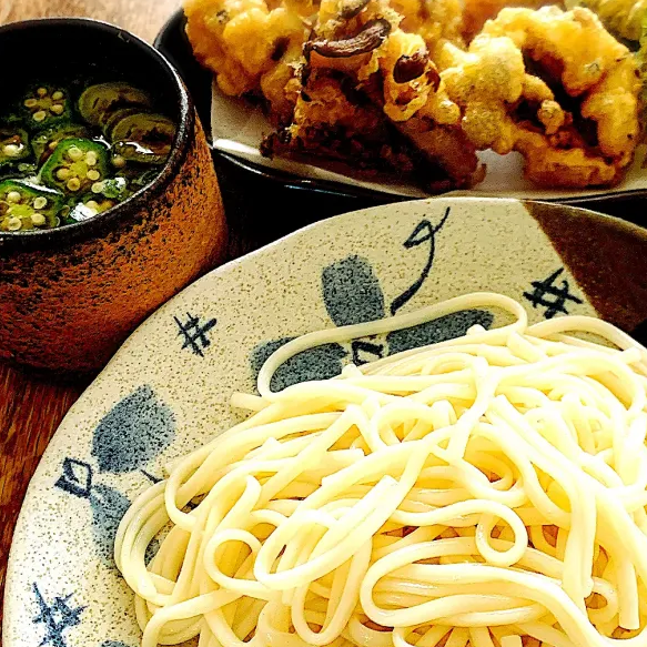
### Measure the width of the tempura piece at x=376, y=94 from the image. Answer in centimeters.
5.8 cm.

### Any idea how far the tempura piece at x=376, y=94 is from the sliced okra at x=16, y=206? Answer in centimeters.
11.6 cm.

